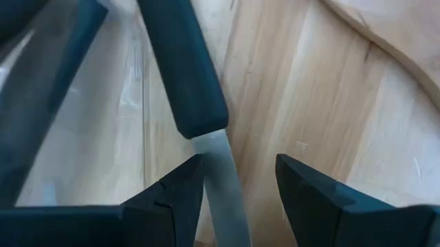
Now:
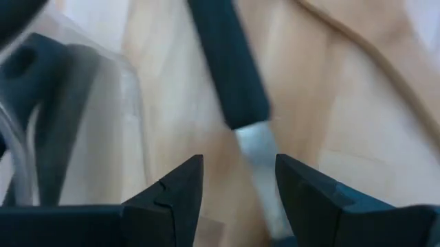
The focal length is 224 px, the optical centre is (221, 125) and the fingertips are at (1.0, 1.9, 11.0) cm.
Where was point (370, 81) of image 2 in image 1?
[410, 106]
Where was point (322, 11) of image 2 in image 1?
[361, 24]
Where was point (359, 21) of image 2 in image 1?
[407, 40]
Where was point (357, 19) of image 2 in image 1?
[404, 37]
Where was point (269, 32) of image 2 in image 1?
[296, 44]
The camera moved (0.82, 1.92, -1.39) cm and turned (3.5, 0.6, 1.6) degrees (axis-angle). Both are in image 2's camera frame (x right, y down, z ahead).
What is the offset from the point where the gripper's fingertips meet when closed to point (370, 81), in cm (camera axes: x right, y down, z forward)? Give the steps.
In image 1: (410, 106)
Lens distortion: small
Without the rotation = (410, 106) rotated by (-3.5, -0.6, -1.6) degrees = (405, 115)
Shift in x = 405 − 370 = 35 px
Pixels from centre = 405 − 221 = 184 px
Depth = (focal length × move right − pixels from centre × move ahead) ÷ shift = (224 × 0.82 − 184 × (-1.39)) ÷ 35 = (183.68 − (-255.76)) ÷ 35 = 439.44 ÷ 35 = 12.6 cm
Right of the camera = (x − centre x) × depth ÷ focal length = (370 − 221) × 12.6 ÷ 224 = 8.4 cm
Down from the camera = (y − centre y) × depth ÷ focal length = (81 − 125) × 12.6 ÷ 224 = -2.5 cm
From the fingertips = (right, down, depth) − fingertips = (8.4, -2.5, 12.6) − (1.0, 1.9, 11.0) = (7.4, -4.4, 1.6) cm
Is that point where the fingertips would close? no
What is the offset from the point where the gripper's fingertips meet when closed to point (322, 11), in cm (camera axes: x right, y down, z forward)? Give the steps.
In image 1: (361, 24)
Lens distortion: small
Without the rotation = (361, 24) rotated by (-3.5, -0.6, -1.6) degrees = (352, 37)
Shift in x = 352 − 322 = 30 px
Pixels from centre = 352 − 221 = 131 px
Depth = (focal length × move right − pixels from centre × move ahead) ÷ shift = (224 × 0.82 − 131 × (-1.39)) ÷ 30 = (183.68 − (-182.09)) ÷ 30 = 365.77 ÷ 30 = 12.2 cm
Right of the camera = (x − centre x) × depth ÷ focal length = (322 − 221) × 12.2 ÷ 224 = 5.5 cm
Down from the camera = (y − centre y) × depth ÷ focal length = (11 − 125) × 12.2 ÷ 224 = -6.2 cm
From the fingertips = (right, down, depth) − fingertips = (5.5, -6.2, 12.2) − (1.0, 1.9, 11.0) = (4.5, -8.1, 1.2) cm
Is that point where the fingertips would close? no
